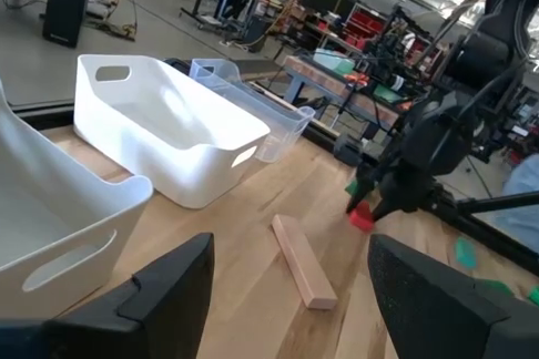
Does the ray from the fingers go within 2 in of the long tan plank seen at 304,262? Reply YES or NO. NO
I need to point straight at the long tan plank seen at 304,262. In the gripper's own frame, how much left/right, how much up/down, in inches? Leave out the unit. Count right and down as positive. [1.1, 5.3]
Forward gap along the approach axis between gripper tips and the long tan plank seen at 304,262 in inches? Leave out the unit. 8.6
